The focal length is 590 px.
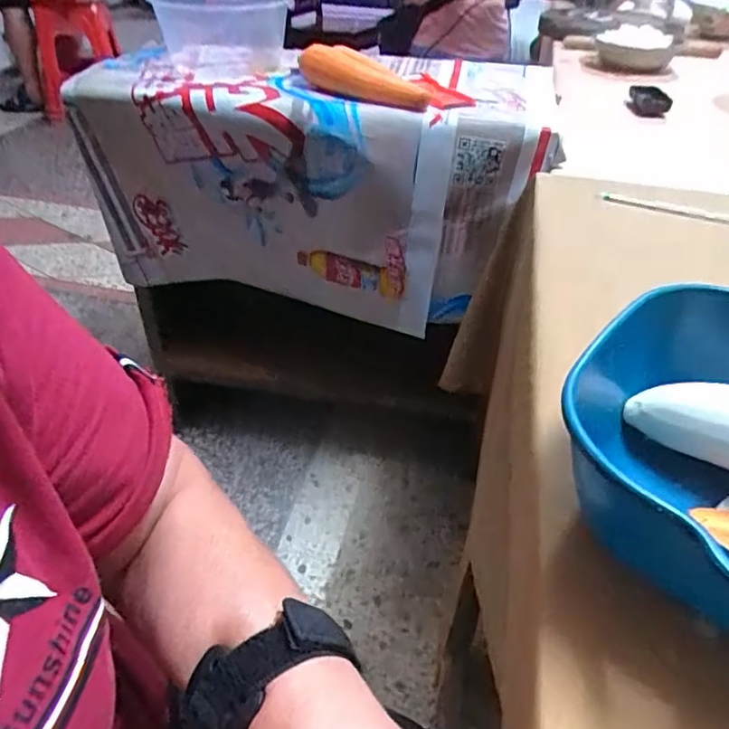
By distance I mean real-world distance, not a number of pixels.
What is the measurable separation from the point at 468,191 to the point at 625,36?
0.647m

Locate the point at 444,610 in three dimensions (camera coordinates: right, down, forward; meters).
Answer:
(0.154, 0.472, 1.133)

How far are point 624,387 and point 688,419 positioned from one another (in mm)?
45

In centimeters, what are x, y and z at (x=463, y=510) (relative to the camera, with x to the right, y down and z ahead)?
(20.5, 30.3, 122.1)

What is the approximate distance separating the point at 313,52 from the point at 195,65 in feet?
0.734

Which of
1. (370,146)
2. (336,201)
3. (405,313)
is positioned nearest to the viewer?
(370,146)

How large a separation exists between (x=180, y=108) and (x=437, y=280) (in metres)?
0.465

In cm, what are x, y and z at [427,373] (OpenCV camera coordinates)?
(11.3, 1.7, 105.6)

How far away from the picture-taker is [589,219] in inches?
27.05

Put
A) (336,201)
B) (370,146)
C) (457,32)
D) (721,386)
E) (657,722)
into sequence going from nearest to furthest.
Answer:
(657,722)
(721,386)
(370,146)
(336,201)
(457,32)

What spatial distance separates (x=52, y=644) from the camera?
0.192 metres

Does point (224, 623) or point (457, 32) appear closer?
point (224, 623)

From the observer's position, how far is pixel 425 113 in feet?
2.668

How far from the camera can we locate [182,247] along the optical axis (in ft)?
3.436

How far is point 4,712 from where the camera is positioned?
0.574ft

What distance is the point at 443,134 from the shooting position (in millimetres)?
805

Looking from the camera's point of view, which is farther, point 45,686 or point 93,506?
point 93,506

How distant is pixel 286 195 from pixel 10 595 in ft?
2.693

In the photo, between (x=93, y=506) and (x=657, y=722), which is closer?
(x=93, y=506)

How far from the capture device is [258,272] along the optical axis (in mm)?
1054

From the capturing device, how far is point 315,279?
1025mm

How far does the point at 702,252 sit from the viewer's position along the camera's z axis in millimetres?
657

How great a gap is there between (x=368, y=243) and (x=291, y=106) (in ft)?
0.755
